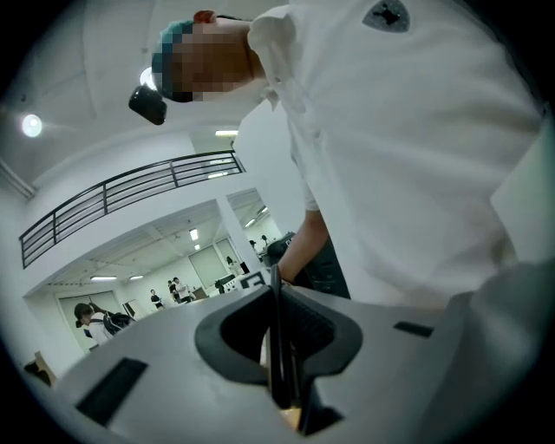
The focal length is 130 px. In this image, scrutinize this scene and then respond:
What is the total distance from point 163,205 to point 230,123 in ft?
10.557

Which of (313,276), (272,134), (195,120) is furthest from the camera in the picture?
(195,120)

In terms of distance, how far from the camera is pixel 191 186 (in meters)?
2.215

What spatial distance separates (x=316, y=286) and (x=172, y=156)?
3783mm

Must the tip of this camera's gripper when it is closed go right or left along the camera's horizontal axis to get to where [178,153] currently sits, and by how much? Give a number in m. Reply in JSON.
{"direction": "left", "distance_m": 2.316}

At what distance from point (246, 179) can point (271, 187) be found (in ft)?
2.524

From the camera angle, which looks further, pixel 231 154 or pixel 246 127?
pixel 231 154

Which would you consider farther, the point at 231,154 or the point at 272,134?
the point at 231,154

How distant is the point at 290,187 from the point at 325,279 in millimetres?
1562

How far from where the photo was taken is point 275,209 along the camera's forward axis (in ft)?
8.853

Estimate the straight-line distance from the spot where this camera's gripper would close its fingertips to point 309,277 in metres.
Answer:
1.528

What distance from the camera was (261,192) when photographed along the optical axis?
2.832 meters

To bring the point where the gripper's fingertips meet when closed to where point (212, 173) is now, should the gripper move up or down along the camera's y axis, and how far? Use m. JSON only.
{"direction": "up", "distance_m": 1.157}

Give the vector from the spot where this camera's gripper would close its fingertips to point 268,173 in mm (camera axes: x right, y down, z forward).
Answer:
(-148, -1001, 2382)

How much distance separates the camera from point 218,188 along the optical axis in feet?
8.195

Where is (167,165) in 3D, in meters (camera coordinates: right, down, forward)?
(-2.320, -1.222, 2.220)

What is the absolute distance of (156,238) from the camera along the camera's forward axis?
2.589 meters

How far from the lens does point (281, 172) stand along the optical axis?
2.248 metres

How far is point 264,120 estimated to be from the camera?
6.851 feet

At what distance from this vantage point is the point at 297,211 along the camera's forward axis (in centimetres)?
229.6

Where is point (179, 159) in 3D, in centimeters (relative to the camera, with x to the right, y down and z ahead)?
(-214.0, -137.5, 236.1)

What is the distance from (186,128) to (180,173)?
165.3 cm

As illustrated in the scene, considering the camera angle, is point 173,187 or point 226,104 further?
point 226,104

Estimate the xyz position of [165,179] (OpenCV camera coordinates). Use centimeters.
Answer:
(-224.4, -85.3, 213.2)

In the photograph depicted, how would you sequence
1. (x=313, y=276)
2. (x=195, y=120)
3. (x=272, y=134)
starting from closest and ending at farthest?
1. (x=313, y=276)
2. (x=272, y=134)
3. (x=195, y=120)

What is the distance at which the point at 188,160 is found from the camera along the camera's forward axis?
2495 millimetres

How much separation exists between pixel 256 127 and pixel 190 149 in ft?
5.821
